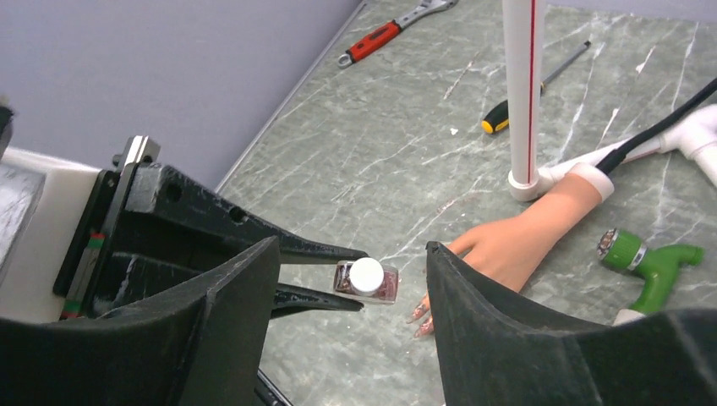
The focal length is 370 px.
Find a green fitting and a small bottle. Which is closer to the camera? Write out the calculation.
Green fitting: at (626, 254), depth ≈ 36.8 cm
Small bottle: at (364, 279), depth ≈ 17.3 cm
Depths: 17.3 < 36.8
Answer: small bottle
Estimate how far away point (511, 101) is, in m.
0.31
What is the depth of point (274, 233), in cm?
18.3
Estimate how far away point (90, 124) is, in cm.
52.7
